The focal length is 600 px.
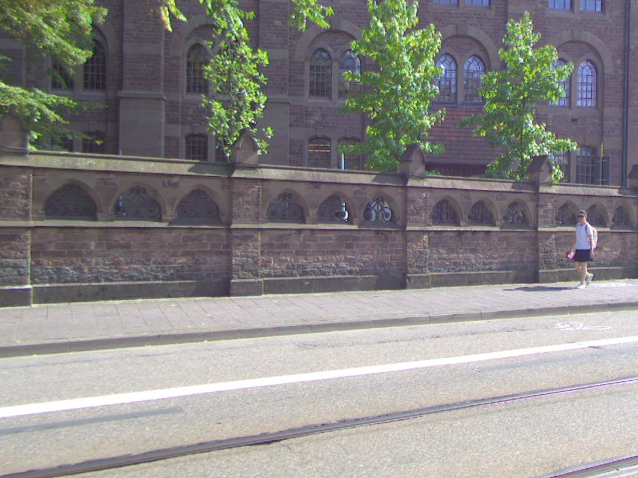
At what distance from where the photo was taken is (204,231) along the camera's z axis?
10640mm

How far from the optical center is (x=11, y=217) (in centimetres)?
950

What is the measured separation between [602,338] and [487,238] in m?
5.69

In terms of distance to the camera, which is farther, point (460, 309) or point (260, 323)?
point (460, 309)

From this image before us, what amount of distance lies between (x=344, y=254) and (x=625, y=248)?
26.1ft

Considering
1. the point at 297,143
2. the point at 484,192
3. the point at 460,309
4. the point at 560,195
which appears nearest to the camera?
the point at 460,309

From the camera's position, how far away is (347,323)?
8.83 m

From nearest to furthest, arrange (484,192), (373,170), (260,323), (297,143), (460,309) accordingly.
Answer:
(260,323), (460,309), (373,170), (484,192), (297,143)

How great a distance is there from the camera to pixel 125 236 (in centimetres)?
1018

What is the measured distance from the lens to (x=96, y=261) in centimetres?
1008

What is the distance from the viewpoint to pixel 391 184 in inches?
472

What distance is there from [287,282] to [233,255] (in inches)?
44.3

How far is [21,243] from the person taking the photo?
9562 mm

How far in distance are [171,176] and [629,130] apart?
68.5 feet

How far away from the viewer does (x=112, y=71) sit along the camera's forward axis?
81.7ft

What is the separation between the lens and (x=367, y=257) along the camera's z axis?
1180 cm

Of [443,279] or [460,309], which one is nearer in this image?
[460,309]

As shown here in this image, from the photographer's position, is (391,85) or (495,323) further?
(391,85)

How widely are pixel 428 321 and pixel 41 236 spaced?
5987mm

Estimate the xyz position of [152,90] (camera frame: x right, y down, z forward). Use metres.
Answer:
(-6.42, -5.60, 24.42)

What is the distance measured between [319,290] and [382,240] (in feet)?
5.82

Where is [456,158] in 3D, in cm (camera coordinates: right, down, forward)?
(547, -307, 2338)

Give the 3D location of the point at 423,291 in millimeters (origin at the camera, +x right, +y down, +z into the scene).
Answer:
(1923, 930, 10884)
